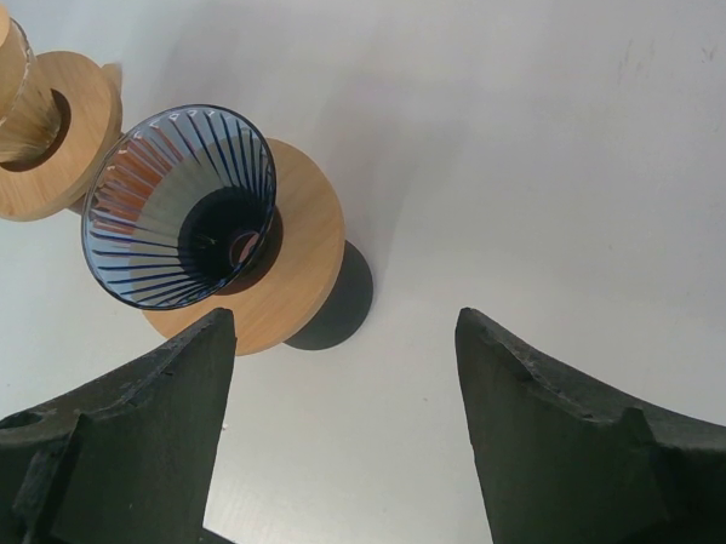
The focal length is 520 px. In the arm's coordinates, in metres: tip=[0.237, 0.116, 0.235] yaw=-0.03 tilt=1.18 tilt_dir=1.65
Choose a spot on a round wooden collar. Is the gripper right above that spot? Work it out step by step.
Round wooden collar: pixel (276, 305)
Spot straight below the gripper: (434, 370)
Error right in the image ≈ -0.061 m
Error up in the image ≈ 0.023 m
Image right, in the arm's axes = (cos(yaw), sin(yaw)) = (cos(-0.03), sin(-0.03)) = (1.000, -0.030)
Image up, in the arm's axes = (-sin(yaw), cos(yaw)) = (0.030, 1.000)
Move = error right × image right + error up × image up = -0.061 × (1.000, -0.030) + 0.023 × (0.030, 1.000) = (-0.060, 0.025) m
New position = tip + move = (0.237, 0.116) + (-0.060, 0.025) = (0.177, 0.141) m
Length of the move = √((-0.060)² + 0.025²) = 0.065 m
Lined up (within 0.02 m)? 0.065 ≥ 0.02, so no
